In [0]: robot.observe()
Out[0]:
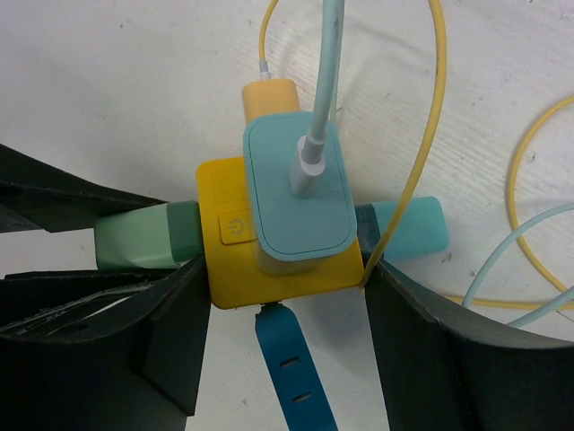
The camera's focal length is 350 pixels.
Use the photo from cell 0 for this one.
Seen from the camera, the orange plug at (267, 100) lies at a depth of 16 cm.
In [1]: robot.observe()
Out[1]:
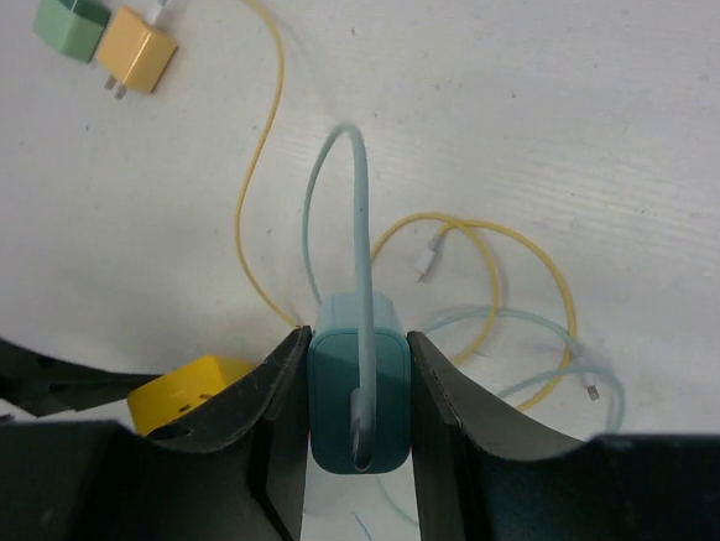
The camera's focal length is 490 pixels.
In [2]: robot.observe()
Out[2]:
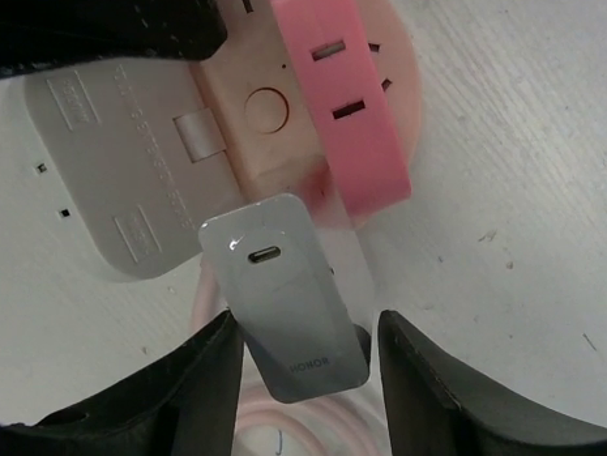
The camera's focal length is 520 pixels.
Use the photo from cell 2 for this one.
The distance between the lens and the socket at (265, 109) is 17 cm.
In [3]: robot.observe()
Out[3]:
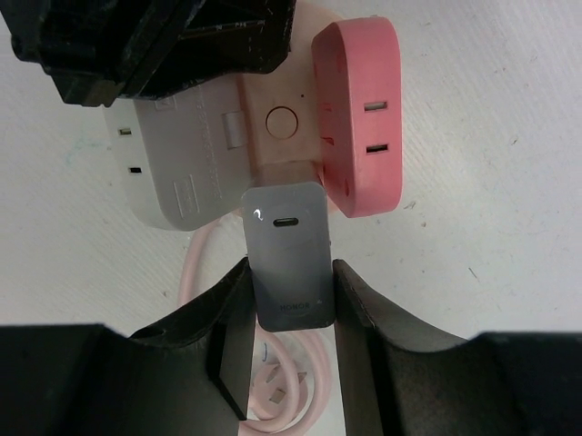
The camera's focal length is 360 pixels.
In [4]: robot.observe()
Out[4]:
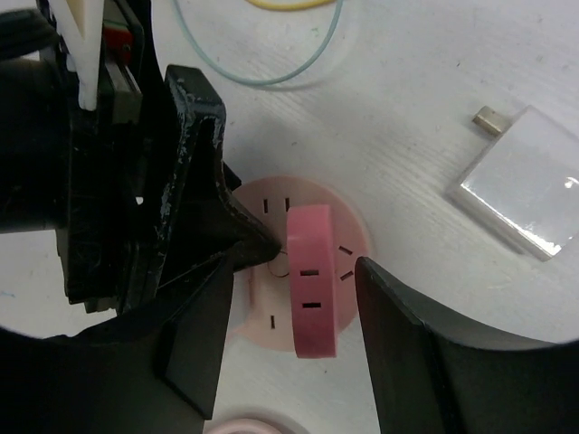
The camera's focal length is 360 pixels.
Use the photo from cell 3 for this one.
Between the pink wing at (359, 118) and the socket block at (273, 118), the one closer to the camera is the pink wing.
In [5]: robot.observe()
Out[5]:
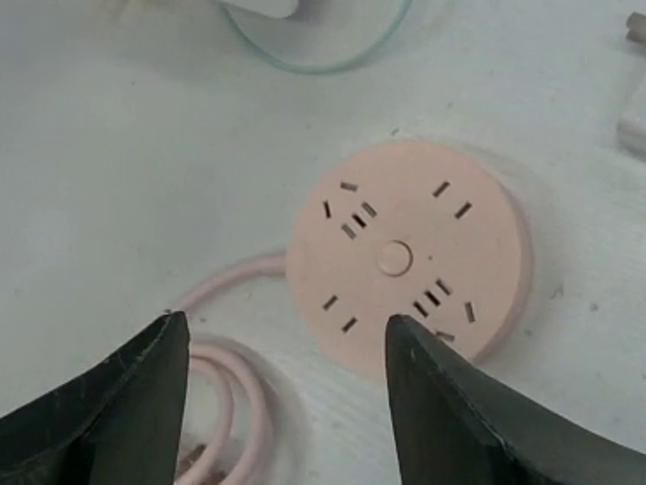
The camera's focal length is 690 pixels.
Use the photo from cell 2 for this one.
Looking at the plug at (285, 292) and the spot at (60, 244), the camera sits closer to the plug at (285, 292).
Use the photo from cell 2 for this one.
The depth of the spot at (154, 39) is 13 cm.
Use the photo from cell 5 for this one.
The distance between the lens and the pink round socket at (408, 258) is 28 cm.
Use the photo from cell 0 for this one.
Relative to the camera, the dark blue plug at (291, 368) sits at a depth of 13 cm.
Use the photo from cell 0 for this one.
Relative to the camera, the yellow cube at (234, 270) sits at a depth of 13 cm.
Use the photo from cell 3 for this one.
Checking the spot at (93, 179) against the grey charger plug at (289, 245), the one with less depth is the grey charger plug at (289, 245).
